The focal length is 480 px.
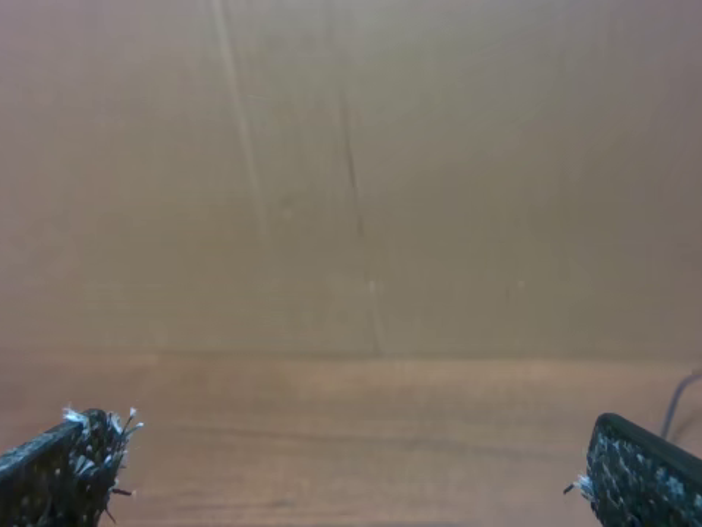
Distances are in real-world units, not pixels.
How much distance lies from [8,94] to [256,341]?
0.51 m

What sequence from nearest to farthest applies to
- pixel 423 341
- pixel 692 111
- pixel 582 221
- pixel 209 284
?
pixel 692 111 → pixel 582 221 → pixel 423 341 → pixel 209 284

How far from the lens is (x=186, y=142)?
636mm

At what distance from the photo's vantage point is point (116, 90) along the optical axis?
63.6 cm

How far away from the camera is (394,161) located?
0.56 meters

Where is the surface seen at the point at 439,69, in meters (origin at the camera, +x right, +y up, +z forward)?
(0.096, 0.210, 0.511)

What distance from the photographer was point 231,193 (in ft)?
2.12

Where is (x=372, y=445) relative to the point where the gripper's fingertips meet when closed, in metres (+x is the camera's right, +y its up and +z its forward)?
(0.021, -0.163, 0.419)

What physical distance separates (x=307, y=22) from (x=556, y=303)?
44.0 cm

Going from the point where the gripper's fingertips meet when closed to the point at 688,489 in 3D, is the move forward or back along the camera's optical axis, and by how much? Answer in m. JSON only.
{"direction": "back", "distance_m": 0.028}

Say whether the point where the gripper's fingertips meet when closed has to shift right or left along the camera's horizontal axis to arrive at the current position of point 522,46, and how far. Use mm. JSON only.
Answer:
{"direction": "right", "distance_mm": 174}

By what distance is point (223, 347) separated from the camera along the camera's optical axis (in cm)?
75.6

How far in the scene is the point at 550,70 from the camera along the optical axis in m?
0.48

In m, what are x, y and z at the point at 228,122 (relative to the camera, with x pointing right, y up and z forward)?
(-0.156, 0.180, 0.607)

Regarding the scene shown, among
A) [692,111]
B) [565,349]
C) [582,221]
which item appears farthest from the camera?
[565,349]

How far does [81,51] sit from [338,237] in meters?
0.42

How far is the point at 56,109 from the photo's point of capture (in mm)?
676

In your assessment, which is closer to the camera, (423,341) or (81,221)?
(423,341)

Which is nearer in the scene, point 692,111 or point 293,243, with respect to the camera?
point 692,111

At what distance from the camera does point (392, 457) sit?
19.41 inches

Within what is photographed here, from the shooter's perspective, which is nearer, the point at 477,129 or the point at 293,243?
the point at 477,129

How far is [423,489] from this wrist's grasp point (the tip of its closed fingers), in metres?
0.40

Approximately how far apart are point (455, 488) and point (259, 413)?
26.7 cm

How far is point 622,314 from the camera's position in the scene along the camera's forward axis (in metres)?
0.56

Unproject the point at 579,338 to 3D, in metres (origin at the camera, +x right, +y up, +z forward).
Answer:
(0.284, -0.093, 0.581)

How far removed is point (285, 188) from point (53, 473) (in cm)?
56.3

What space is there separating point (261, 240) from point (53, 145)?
348mm
